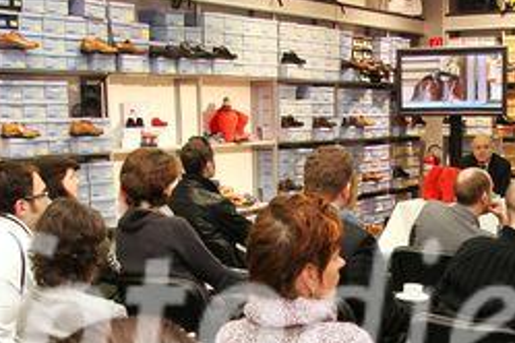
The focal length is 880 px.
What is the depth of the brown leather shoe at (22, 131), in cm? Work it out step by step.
Opposite edges: (0, 130), (39, 131)
Real size across the view ≈ 21.8 cm
Apparent size = √((39 − 0)² + (131 − 130)²) = 39 px
Depth = focal length × real size / apparent size = 880 × 21.8 / 39 = 491.9 cm
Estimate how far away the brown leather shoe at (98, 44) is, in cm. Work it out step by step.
Opposite edges: (79, 47), (116, 47)
Real size across the view ≈ 22.2 cm
Apparent size = 116 − 79 = 37 px
Depth = focal length × real size / apparent size = 880 × 22.2 / 37 = 528.0 cm
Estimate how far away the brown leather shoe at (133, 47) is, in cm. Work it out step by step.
Opposite edges: (114, 45), (149, 47)
Real size across the view ≈ 21.8 cm
Apparent size = √((149 − 114)² + (47 − 45)²) = 35 px
Depth = focal length × real size / apparent size = 880 × 21.8 / 35 = 548.1 cm
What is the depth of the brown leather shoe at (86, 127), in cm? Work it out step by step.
Opposite edges: (69, 128), (103, 128)
Real size across the view ≈ 20.8 cm
Apparent size = 103 − 69 = 34 px
Depth = focal length × real size / apparent size = 880 × 20.8 / 34 = 538.4 cm
